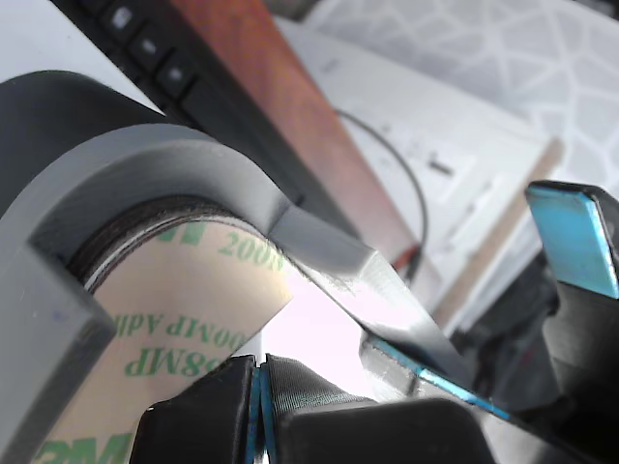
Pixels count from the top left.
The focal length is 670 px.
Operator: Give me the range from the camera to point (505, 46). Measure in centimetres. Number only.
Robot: 205.4
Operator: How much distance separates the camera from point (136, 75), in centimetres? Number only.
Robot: 43.2
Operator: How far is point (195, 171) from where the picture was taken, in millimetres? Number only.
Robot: 106
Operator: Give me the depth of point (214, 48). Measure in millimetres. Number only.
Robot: 500
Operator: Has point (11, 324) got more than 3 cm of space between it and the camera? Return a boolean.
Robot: true
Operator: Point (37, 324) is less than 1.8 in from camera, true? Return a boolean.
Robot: false
